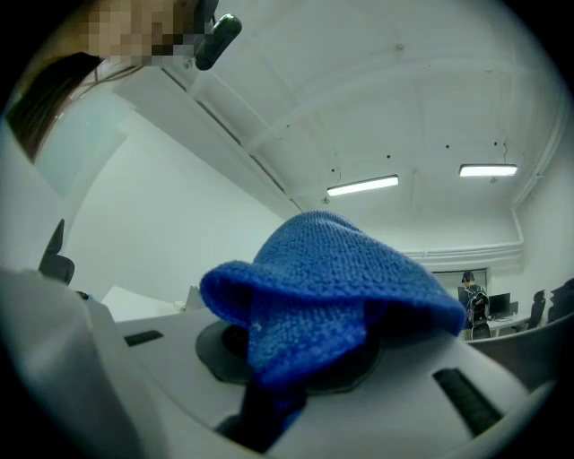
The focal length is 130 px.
Need to know if pixel (235, 229) is further from the camera than pixel (371, 234). True or false? Answer: false
Which is the far one, pixel (346, 142) or pixel (171, 200)? Tell me briefly. Answer: I think pixel (346, 142).
Which one's further back, pixel (209, 182) or pixel (306, 189)? Tell me briefly. Answer: Pixel (306, 189) is deeper.
Depth estimate for pixel (200, 184), please. Tell me briefly. Answer: It's roughly 1.61 m from the lens.
Say how far pixel (171, 200) is from pixel (346, 142). Tell me briefly. Answer: Just about 2.67 m.
Let me check the distance from pixel (209, 182) to pixel (235, 229). Tell me briefly. Answer: Roughly 0.81 m in a straight line.
